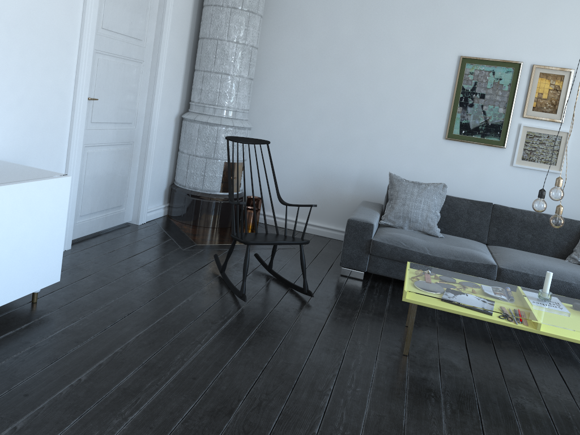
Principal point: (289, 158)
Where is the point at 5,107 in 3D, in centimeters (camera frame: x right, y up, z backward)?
(-169, 30, -296)

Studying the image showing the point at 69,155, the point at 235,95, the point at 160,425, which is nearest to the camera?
the point at 160,425

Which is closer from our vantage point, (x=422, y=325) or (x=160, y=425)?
(x=160, y=425)

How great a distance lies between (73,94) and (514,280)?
136 inches

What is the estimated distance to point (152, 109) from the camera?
4511mm

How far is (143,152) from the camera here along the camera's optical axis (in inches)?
180

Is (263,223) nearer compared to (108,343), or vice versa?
(108,343)

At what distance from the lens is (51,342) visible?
241cm

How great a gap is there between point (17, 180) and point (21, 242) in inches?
257

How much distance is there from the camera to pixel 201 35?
16.1 ft

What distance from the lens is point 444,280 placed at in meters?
11.4

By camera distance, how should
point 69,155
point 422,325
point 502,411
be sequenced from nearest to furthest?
point 502,411, point 422,325, point 69,155

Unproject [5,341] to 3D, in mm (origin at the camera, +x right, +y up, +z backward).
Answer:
(-1346, -868, -2363)

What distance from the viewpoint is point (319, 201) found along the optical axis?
5.27m

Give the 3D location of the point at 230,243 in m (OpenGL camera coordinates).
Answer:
(-0.53, -0.77, -4.50)

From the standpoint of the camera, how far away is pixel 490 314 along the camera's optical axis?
2.70 meters

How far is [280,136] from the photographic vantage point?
5.33m

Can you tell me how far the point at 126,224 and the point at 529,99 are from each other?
3935 millimetres

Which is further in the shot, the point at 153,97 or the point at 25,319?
the point at 153,97

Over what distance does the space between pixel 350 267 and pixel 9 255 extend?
8.17ft

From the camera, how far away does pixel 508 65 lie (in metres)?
4.70

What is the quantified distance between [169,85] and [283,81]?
121cm

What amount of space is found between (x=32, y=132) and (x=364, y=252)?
2.56 metres
